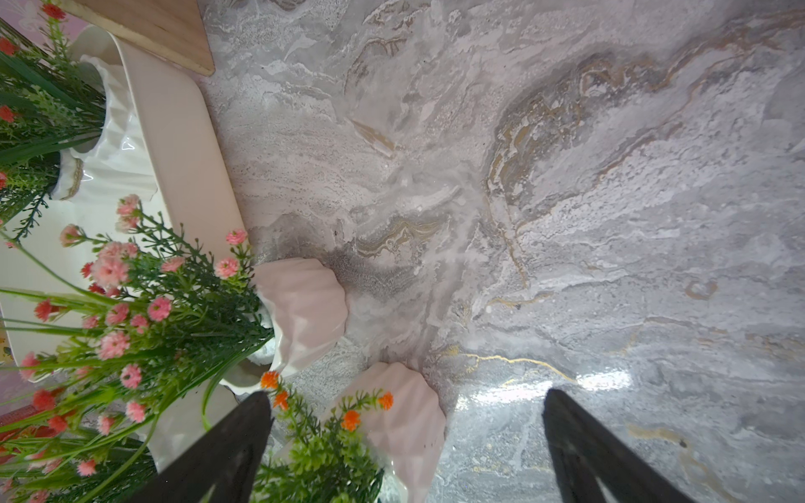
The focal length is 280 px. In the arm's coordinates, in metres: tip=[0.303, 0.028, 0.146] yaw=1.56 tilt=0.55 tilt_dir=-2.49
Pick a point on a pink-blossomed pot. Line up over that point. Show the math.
Pink-blossomed pot: pixel (300, 292)
Going straight down, the gripper lands at: (466, 309)
Gap right in the image ~ -0.117 m
Gap up in the image ~ 0.014 m
Image right, in the arm's axes = (cos(yaw), sin(yaw)) = (cos(1.56), sin(1.56)) = (0.011, 1.000)
Image up, in the arm's axes = (-sin(yaw), cos(yaw)) = (-1.000, 0.011)
Move = gap right * image right + gap up * image up = -0.117 * (0.011, 1.000) + 0.014 * (-1.000, 0.011) = (-0.015, -0.117) m
New position = tip + move = (0.303, 0.028) + (-0.015, -0.117) = (0.288, -0.089) m
Length of the move = sqrt((-0.015)**2 + (-0.117)**2) = 0.118 m
Lined up already (within 0.02 m)? 0.118 >= 0.02, so no
